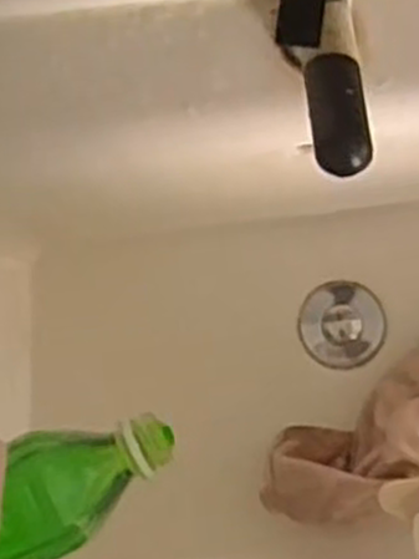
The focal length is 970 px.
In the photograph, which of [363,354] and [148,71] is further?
[363,354]

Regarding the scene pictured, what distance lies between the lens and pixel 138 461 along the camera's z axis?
0.47 m

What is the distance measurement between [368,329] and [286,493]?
0.14 meters

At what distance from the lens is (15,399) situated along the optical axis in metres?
0.66

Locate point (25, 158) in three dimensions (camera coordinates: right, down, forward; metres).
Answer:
(-0.119, -0.079, 0.641)

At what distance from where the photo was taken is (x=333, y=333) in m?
0.72

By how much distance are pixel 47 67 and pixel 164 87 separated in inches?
3.07

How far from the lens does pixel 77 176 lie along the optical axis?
2.161ft

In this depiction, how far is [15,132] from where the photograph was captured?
2.084 ft

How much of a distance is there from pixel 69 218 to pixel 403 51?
0.845ft

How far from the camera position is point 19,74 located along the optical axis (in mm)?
629

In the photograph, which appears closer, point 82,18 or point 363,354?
point 82,18

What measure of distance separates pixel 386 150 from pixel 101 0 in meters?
0.21

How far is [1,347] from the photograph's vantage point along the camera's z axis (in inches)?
25.58

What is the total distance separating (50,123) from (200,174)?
10.3 cm

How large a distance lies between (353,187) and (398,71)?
8.2 centimetres

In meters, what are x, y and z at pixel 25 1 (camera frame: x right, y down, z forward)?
(-0.118, -0.178, 0.622)

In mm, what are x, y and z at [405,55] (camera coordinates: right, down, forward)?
(124, -142, 598)

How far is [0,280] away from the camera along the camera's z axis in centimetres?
64.9

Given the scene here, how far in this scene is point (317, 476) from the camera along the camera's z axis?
62.4 centimetres
